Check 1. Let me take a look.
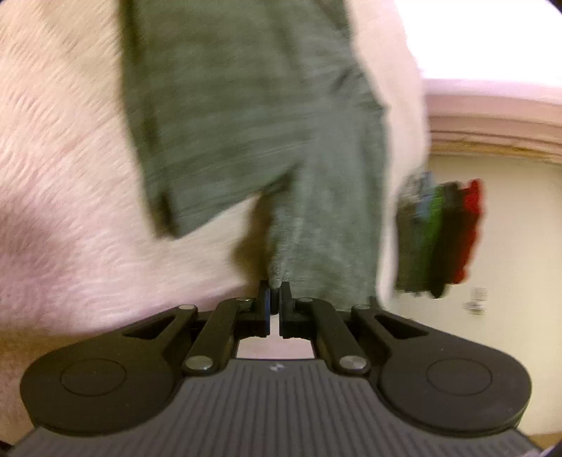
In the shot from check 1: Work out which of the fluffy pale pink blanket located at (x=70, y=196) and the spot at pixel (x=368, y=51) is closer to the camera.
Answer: the fluffy pale pink blanket located at (x=70, y=196)
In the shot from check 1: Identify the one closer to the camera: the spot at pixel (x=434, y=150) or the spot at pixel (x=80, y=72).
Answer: the spot at pixel (x=80, y=72)
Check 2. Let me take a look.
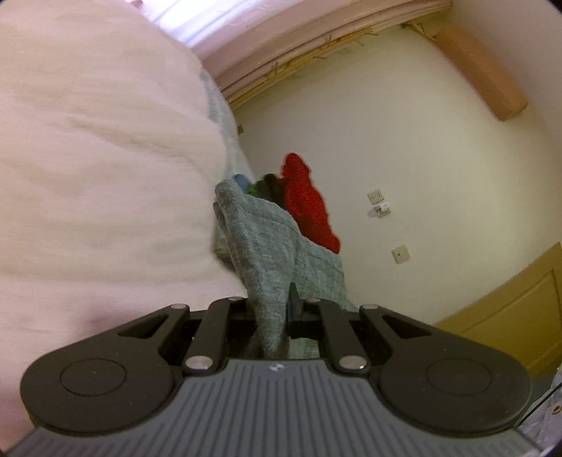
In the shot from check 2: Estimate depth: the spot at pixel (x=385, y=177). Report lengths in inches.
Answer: 62.9 in
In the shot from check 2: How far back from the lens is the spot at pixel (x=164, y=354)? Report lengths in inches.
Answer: 2.6 in
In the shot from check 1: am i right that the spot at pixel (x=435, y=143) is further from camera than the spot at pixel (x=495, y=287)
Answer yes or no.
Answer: yes
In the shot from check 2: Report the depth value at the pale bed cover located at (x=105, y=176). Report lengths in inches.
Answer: 14.4 in
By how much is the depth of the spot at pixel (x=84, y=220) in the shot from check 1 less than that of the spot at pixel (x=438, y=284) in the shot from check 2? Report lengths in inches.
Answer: 50.0 in
